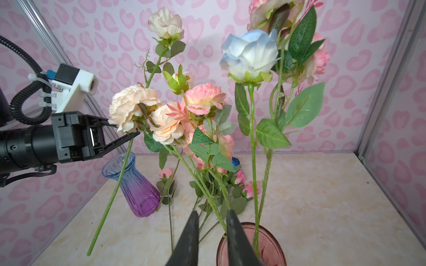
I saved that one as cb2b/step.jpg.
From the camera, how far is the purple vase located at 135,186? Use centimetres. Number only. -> 49.4
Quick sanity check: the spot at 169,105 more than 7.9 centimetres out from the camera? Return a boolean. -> true
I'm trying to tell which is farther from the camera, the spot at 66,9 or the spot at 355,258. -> spot at 66,9
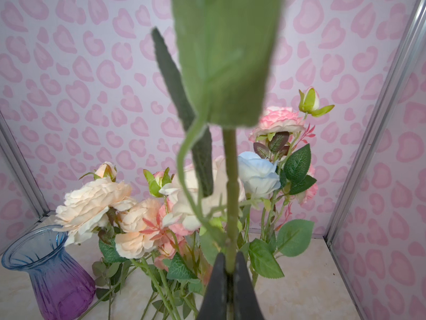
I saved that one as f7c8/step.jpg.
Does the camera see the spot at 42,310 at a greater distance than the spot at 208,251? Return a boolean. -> true
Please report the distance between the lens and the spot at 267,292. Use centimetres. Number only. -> 51.1
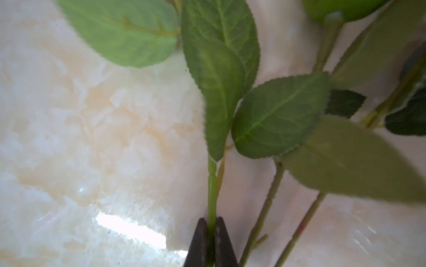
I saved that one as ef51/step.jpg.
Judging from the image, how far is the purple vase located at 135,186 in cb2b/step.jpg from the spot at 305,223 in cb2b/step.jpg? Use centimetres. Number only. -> 53.1
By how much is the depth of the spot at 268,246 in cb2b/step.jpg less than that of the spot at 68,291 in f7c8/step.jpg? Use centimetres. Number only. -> 21.5
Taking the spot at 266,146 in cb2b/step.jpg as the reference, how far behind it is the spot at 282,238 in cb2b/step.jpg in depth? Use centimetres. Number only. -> 21.6
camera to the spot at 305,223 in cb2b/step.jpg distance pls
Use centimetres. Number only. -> 42.5
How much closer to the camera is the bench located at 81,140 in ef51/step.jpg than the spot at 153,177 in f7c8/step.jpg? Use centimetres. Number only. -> 11.9
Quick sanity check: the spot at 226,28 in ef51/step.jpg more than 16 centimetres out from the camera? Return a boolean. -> false
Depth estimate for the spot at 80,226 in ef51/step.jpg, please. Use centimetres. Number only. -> 9.6
